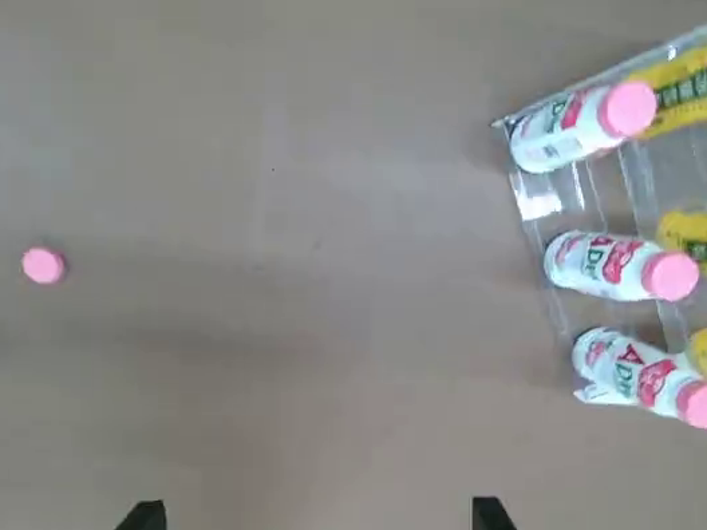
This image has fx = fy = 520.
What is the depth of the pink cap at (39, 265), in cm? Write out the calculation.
Real size ≈ 4.7 cm
Edge pixels: (22, 265), (64, 265)
Apparent size = 64 - 22 = 42 px
Distance from the camera = focal length × real size / apparent size = 520 × 4.7 / 42 = 58.2 cm
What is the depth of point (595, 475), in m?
0.668
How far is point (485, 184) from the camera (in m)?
0.591
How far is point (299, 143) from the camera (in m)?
0.577
